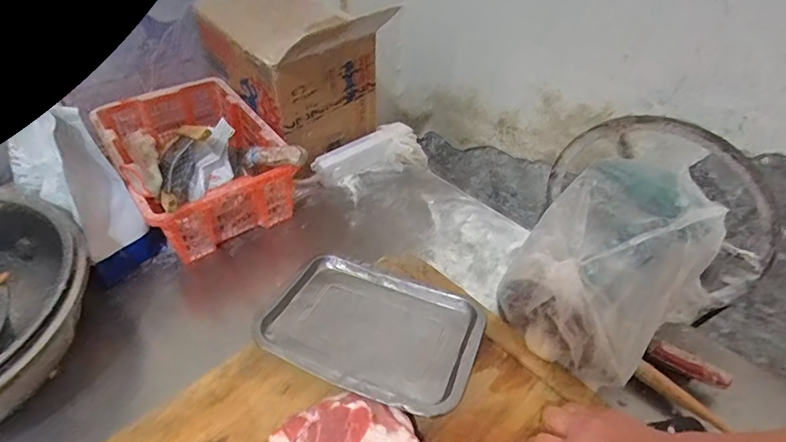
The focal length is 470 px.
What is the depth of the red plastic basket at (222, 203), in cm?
85.3
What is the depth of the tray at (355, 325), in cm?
58.7
